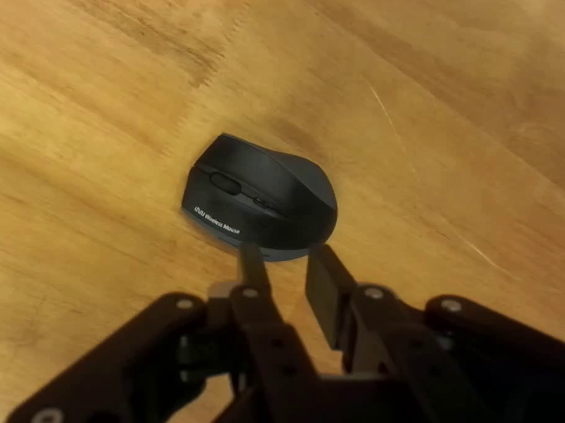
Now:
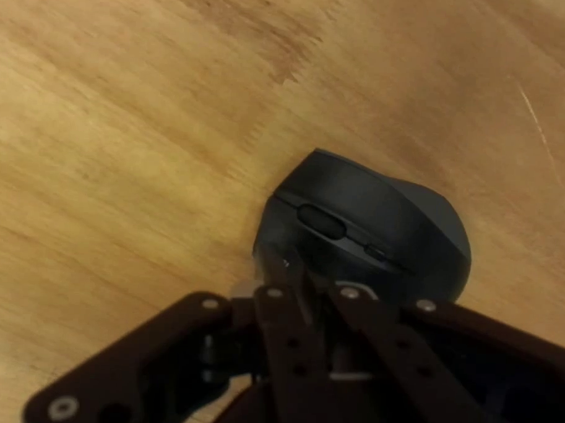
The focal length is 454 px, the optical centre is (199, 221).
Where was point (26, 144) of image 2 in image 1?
[18, 135]
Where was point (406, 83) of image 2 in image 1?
[287, 85]
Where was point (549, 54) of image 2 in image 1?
[388, 61]
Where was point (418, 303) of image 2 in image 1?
on the gripper
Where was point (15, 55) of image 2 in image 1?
[8, 73]
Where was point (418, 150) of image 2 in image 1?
[299, 132]
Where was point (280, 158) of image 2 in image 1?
[199, 140]
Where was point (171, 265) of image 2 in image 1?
[125, 219]
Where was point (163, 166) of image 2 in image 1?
[116, 147]
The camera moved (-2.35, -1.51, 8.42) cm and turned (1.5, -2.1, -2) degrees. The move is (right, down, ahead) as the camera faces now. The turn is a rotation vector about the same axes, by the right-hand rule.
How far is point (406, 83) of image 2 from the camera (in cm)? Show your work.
In image 1: (287, 85)
Lens distortion: small
With the camera's turn undone = (287, 85) rotated by (-1.5, 2.1, 2) degrees = (308, 100)
Parallax in x = 308 - 406 = -98 px
Pixels from centre = 308 - 199 = 109 px
Depth = (focal length * move right - pixels from centre * move ahead) / parallax = (454 * (-2.35) - 109 * 8.42) / (-98) = (-1066.9 - 917.78) / (-98) = -1984.68 / (-98) = 20.3 cm
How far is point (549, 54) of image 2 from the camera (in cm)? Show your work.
In image 1: (388, 61)
Lens distortion: small
With the camera's turn undone = (388, 61) rotated by (-1.5, 2.1, 2) degrees = (411, 79)
Parallax in x = 411 - 549 = -138 px
Pixels from centre = 411 - 199 = 212 px
Depth = (focal length * move right - pixels from centre * move ahead) / parallax = (454 * (-2.35) - 212 * 8.42) / (-138) = (-1066.9 - 1785.04) / (-138) = -2851.94 / (-138) = 20.7 cm
